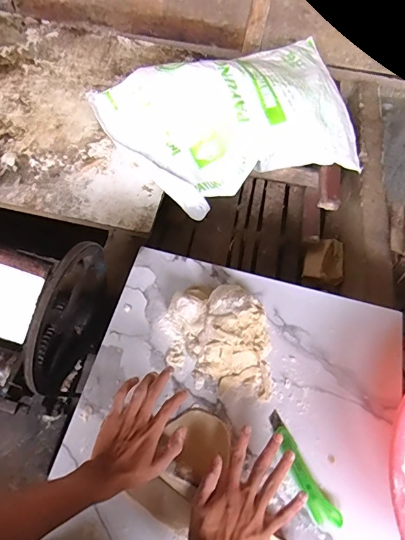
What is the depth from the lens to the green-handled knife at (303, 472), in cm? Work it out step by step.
Opposite edges: (269, 417), (339, 528)
Real span across the line of sight ≈ 19.1 cm
Apparent span = √((339 − 269)² + (528 − 417)²) = 131 px
Focal length ≈ 400 px
Depth = focal length × real span / apparent span = 400 × 19.1 / 131 = 58.3 cm
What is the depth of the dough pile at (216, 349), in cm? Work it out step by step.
Opposite edges: (218, 285), (218, 396)
Real span across the line of sight ≈ 17.9 cm
Apparent span = 396 − 285 = 111 px
Depth = focal length × real span / apparent span = 400 × 17.9 / 111 = 64.5 cm
